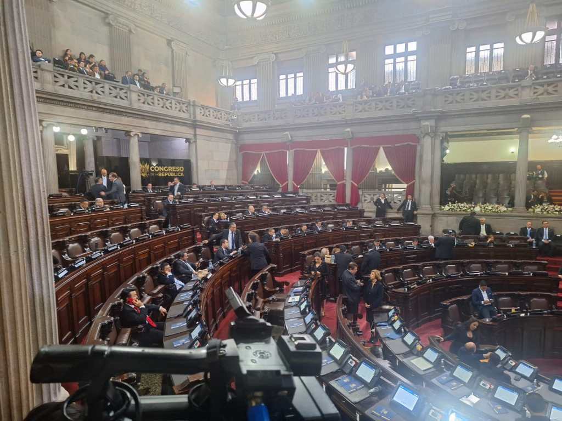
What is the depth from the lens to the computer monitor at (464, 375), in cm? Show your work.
Edge pixels: (454, 367), (471, 379)
Real size parallel to the image plane ≈ 26.4 cm
Apparent size = √((471 - 454)² + (379 - 367)²) = 21 px
Focal length ≈ 350 px
Distance from the camera = focal length × real size / apparent size = 350 × 26.4 / 21 = 440.0 cm
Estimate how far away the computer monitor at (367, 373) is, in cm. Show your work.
Edge pixels: (356, 367), (375, 382)
Real size parallel to the image plane ≈ 27.2 cm
Apparent size = √((375 - 356)² + (382 - 367)²) = 24 px
Distance from the camera = focal length × real size / apparent size = 350 × 27.2 / 24 = 396.7 cm
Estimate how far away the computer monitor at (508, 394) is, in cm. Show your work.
Edge pixels: (494, 391), (519, 400)
Real size parallel to the image plane ≈ 32.2 cm
Apparent size = √((519 - 494)² + (400 - 391)²) = 27 px
Distance from the camera = focal length × real size / apparent size = 350 × 32.2 / 27 = 417.4 cm
